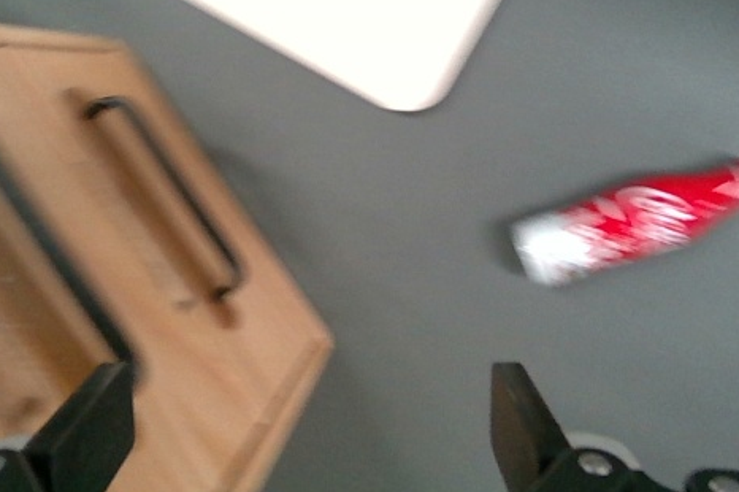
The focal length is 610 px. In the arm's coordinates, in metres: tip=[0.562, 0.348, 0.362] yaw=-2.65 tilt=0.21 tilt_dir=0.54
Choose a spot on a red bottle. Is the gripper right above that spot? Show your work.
Red bottle: pixel (647, 218)
Spot straight below the gripper: (425, 164)
Offset right in the image ≈ 0.171 m
Offset up in the image ≈ -0.036 m
Image right, in the arm's axes = (cos(yaw), sin(yaw)) = (cos(-2.65), sin(-2.65)) = (-0.882, -0.472)
Image up, in the arm's axes = (-sin(yaw), cos(yaw)) = (0.472, -0.882)
Move = offset right × image right + offset up × image up = 0.171 × (-0.882, -0.472) + (-0.036) × (0.472, -0.882) = (-0.168, -0.049) m
New position = tip + move = (0.562, 0.348) + (-0.168, -0.049) = (0.394, 0.299) m
Length of the move = √((-0.168)² + (-0.049)²) = 0.175 m
Lined up (within 0.02 m)? 0.175 ≥ 0.02, so no
